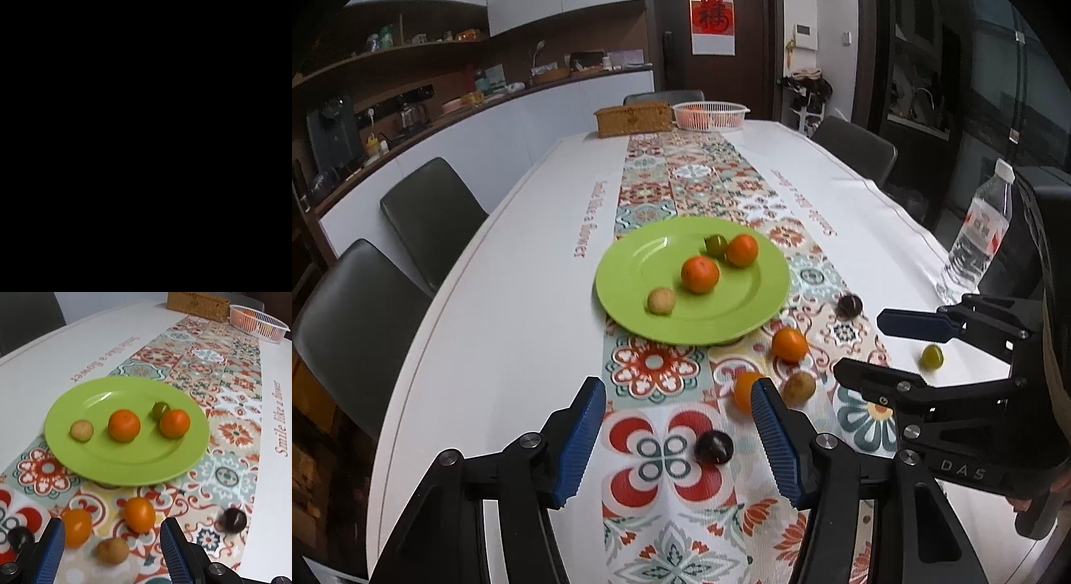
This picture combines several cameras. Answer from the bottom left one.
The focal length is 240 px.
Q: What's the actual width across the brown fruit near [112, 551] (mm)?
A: 29 millimeters.
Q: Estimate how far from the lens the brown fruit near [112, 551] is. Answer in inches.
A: 7.6 inches.
